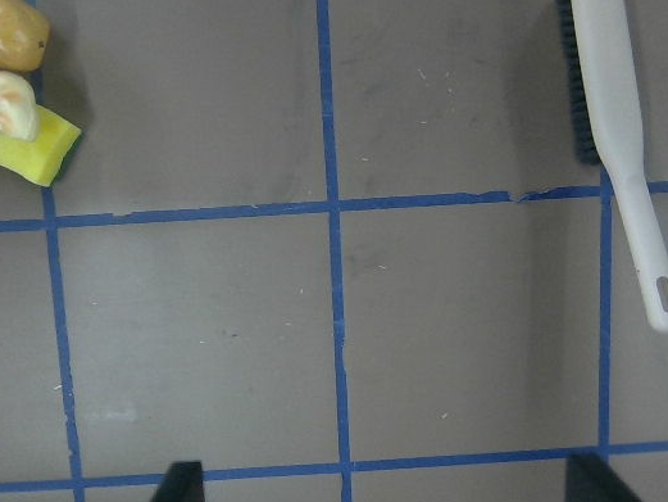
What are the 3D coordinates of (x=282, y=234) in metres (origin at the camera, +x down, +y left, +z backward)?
(-0.014, 0.045, -0.517)

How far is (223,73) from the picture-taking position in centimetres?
50.1

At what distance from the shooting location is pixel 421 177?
0.513 m

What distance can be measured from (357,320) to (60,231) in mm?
269

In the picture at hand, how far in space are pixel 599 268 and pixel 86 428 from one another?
48.0 centimetres

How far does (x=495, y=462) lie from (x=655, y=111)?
34.1cm

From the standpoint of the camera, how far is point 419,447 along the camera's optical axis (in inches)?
21.31

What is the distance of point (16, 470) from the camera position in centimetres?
54.0

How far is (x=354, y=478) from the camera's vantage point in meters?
0.545

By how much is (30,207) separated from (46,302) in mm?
84

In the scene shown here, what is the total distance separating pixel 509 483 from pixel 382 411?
137mm

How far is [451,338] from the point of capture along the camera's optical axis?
53.0 centimetres

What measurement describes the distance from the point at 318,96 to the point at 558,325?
0.291 meters

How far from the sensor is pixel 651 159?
20.21 inches

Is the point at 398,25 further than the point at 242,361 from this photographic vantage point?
No

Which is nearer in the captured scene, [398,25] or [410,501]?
[398,25]

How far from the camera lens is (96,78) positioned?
502 mm

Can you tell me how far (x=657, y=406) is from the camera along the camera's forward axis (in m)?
0.540

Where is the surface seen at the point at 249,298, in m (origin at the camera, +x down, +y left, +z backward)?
(0.042, 0.074, -0.523)

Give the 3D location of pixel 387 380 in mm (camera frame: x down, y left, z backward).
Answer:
(116, -48, -534)
